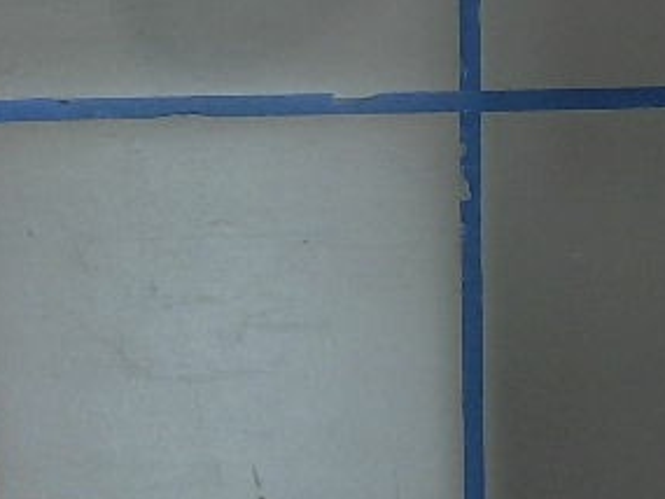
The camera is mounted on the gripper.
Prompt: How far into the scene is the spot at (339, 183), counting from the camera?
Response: ~512 mm.

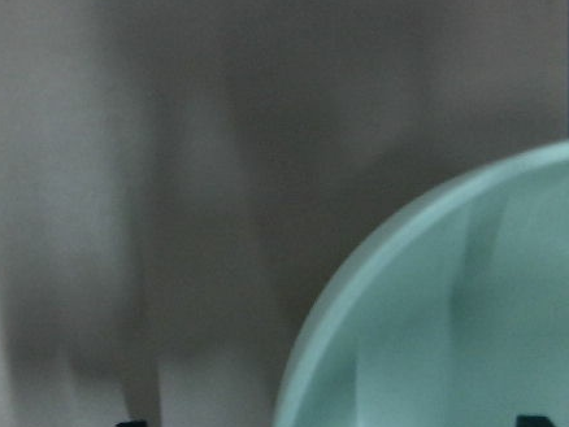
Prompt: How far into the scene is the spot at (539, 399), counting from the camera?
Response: ~167 mm.

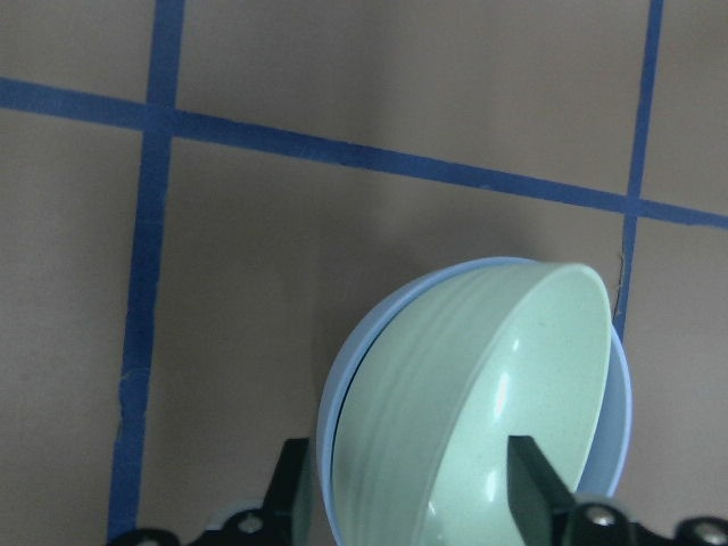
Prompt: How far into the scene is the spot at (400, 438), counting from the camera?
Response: ~153 mm.

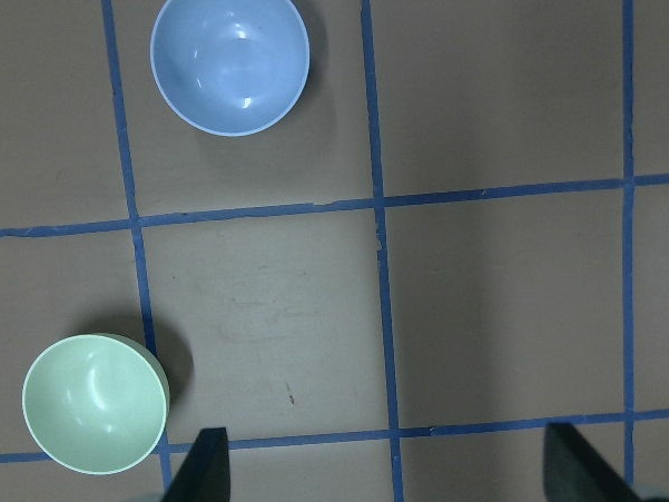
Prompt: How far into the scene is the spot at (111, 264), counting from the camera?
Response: ~521 mm.

